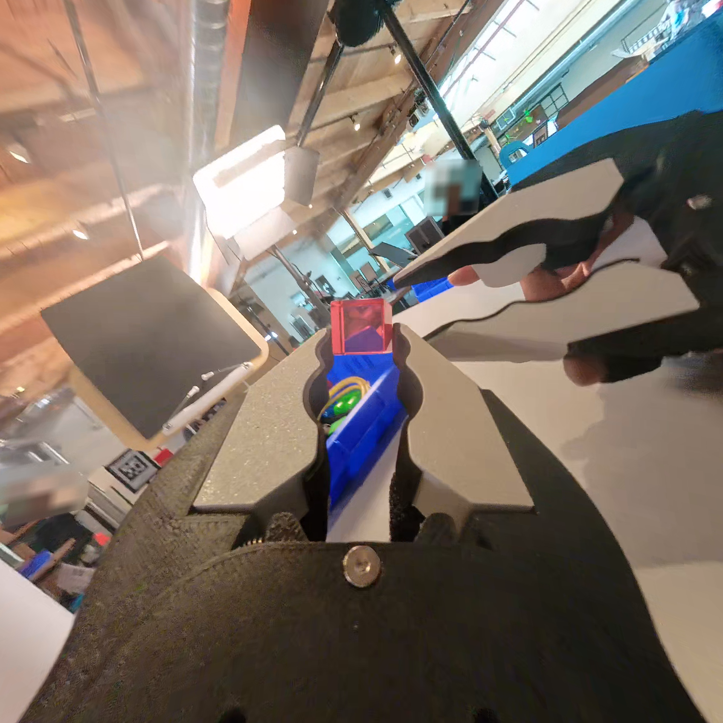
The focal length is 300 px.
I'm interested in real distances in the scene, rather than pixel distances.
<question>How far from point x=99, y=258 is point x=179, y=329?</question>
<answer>Around 443.5 centimeters, point to point.</answer>
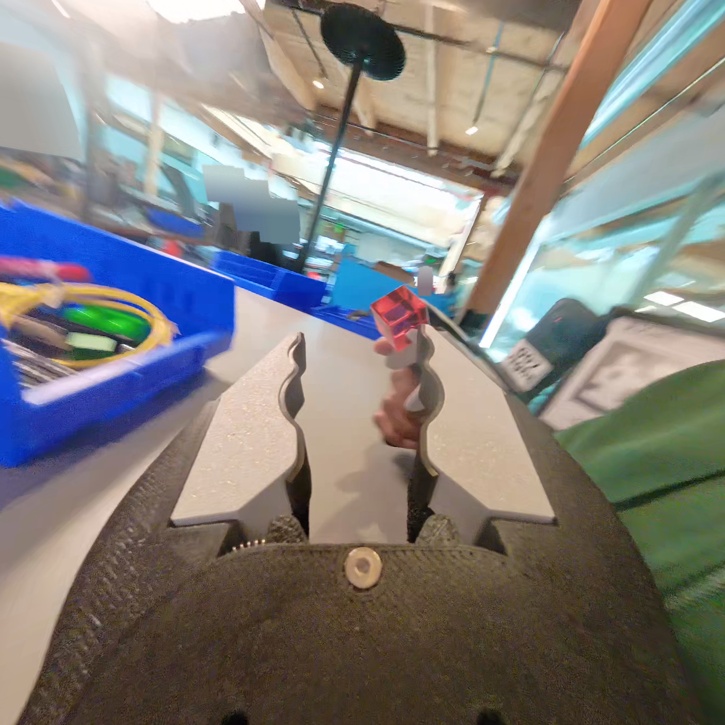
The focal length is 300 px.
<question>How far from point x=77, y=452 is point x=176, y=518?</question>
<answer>Around 19.3 centimeters, point to point.</answer>
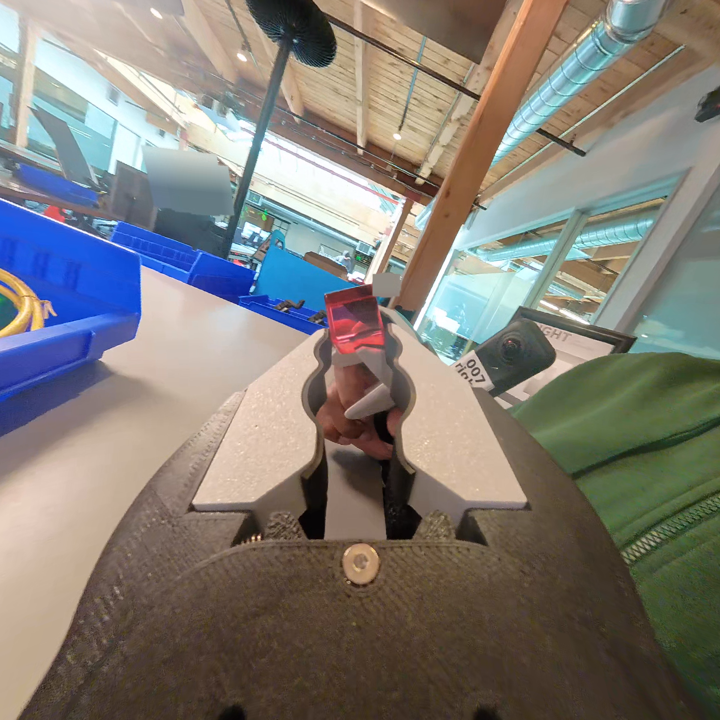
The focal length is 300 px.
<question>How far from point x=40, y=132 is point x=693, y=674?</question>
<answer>Around 724.5 centimeters, point to point.</answer>
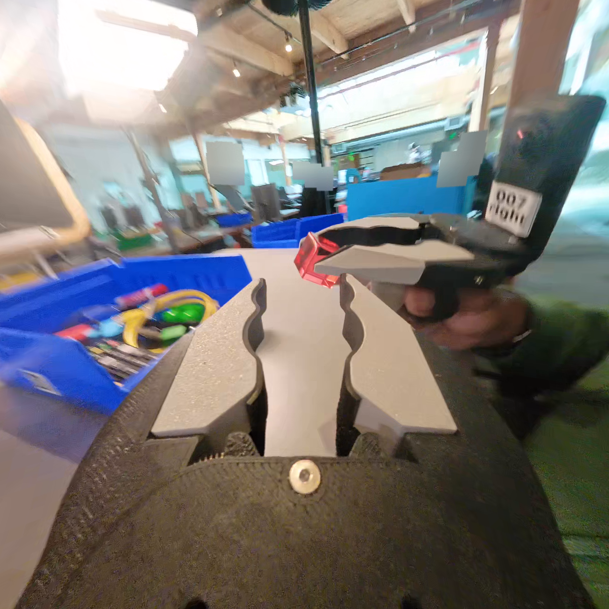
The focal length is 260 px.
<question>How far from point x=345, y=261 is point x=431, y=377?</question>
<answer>Around 9.0 centimeters, point to point.</answer>
